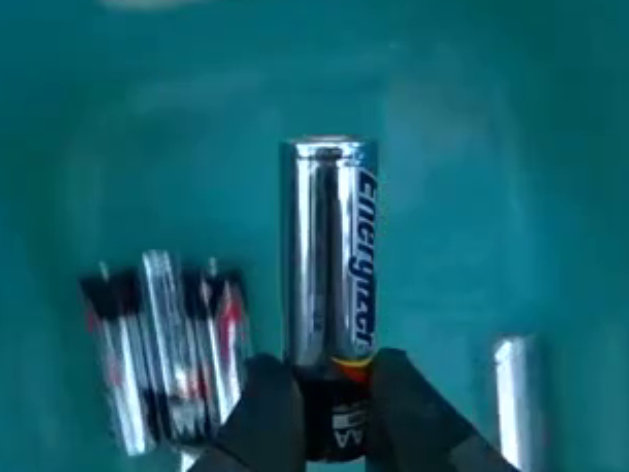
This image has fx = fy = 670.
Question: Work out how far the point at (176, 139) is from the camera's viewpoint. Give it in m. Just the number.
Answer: 0.177

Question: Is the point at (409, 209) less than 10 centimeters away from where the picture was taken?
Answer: No.

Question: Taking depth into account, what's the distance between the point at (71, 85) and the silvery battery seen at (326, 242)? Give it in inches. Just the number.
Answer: 4.5

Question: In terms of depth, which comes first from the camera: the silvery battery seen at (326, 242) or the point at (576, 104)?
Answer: silvery battery seen at (326, 242)

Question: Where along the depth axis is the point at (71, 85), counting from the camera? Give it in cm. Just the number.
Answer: 17.6

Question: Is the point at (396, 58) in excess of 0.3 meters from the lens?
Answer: No.

